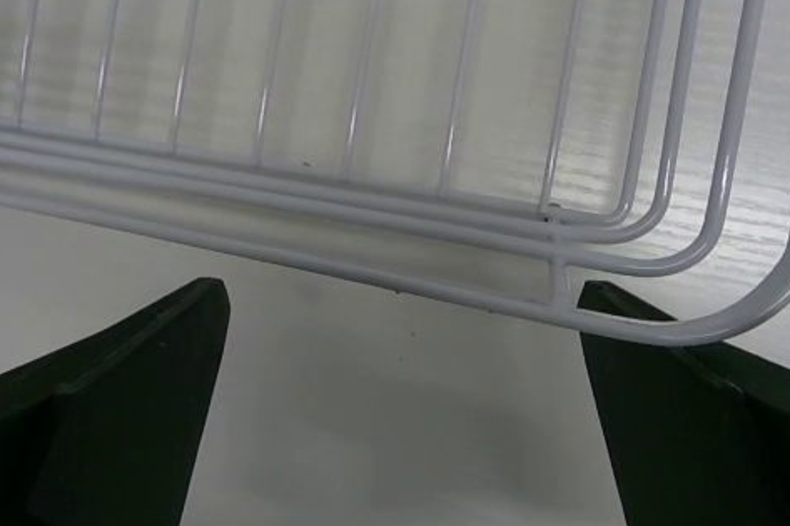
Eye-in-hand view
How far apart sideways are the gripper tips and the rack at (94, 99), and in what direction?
0.114 m to the left or so.

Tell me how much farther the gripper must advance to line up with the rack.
It's 0.109 m.

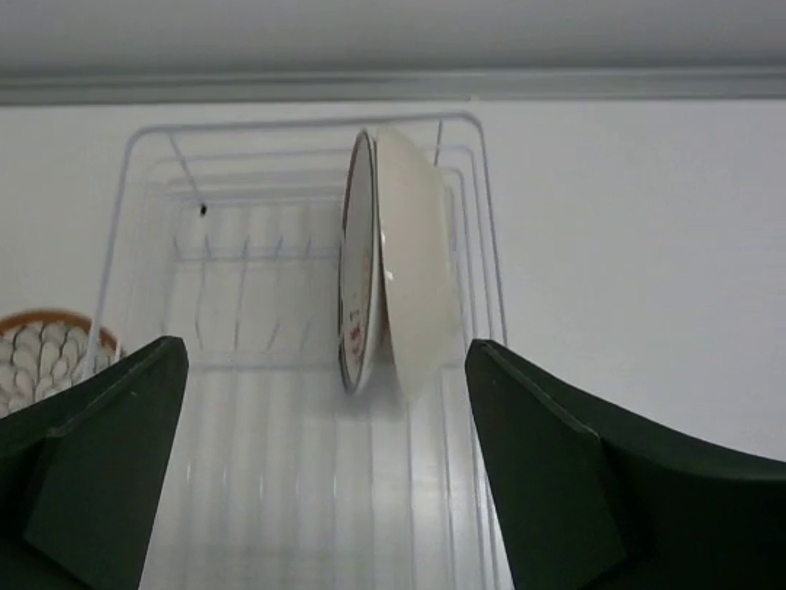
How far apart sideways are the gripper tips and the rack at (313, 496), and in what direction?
0.012 m to the left or so.

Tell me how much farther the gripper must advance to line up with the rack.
It's 0.087 m.

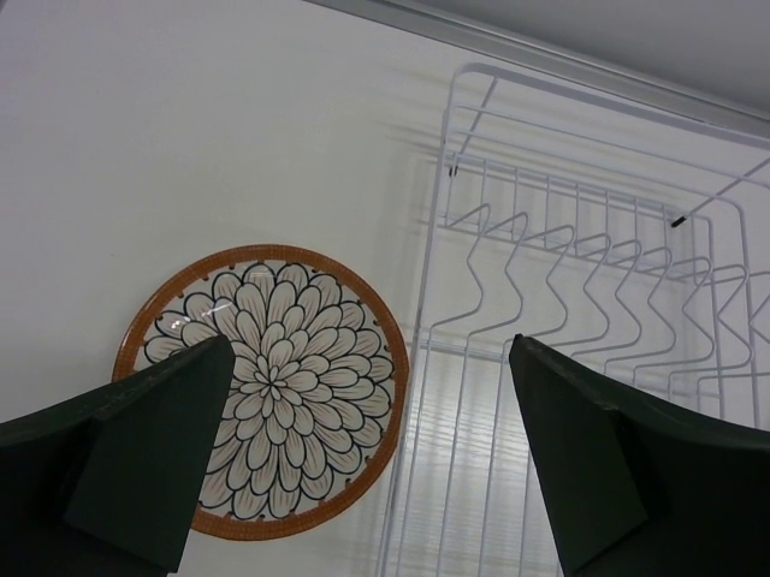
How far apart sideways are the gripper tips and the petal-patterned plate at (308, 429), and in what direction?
0.053 m to the left or so.

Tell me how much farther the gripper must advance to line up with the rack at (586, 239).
It's 0.242 m.

